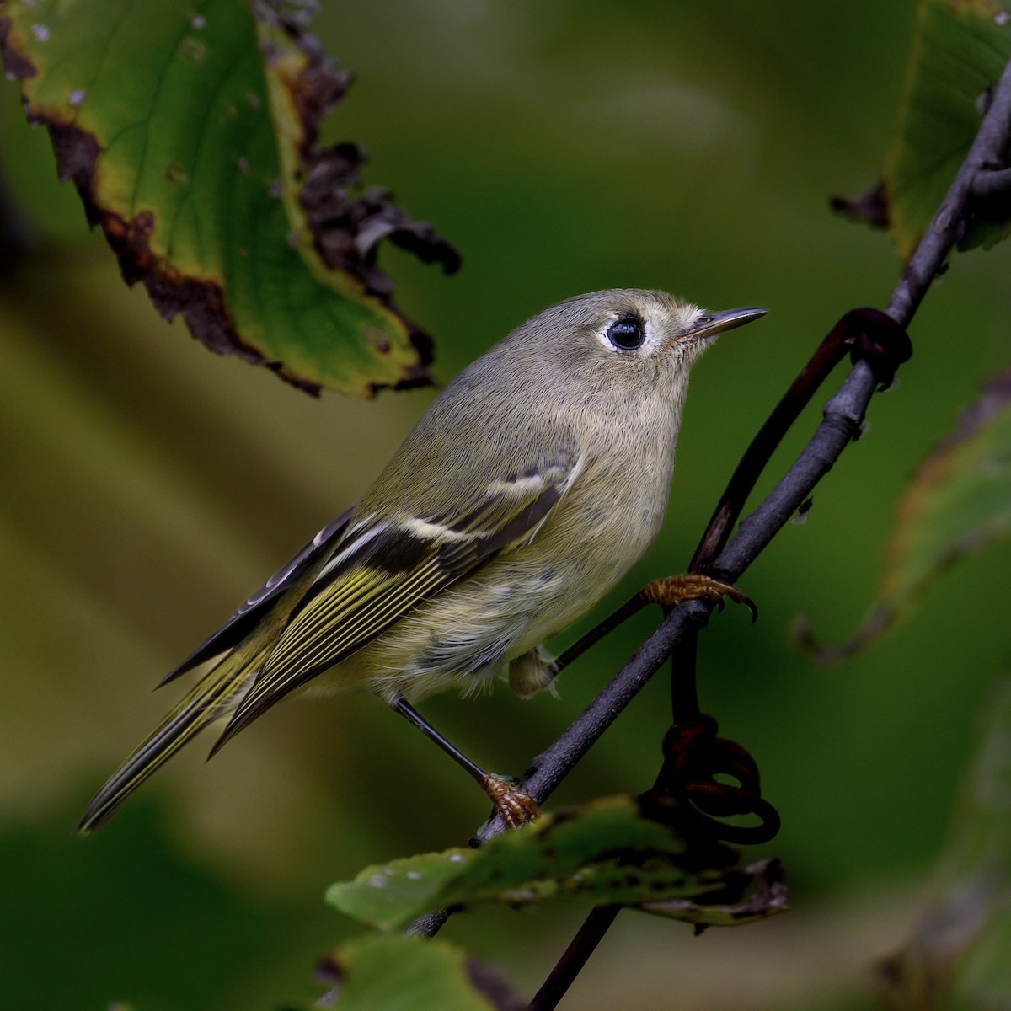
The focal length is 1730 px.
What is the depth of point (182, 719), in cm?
19.0
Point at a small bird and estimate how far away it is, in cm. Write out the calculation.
Pixel: (467, 532)
Edges: (82, 830), (760, 309)
Span in the image = √((760 - 82)² + (830 - 309)²) = 855 px
True span ≈ 9.5 cm
Distance from the camera = focal length · true span / span in the image = 1730 · 9.5 / 855 = 19.2 cm
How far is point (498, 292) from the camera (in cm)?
21.0
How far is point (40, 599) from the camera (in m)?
0.25
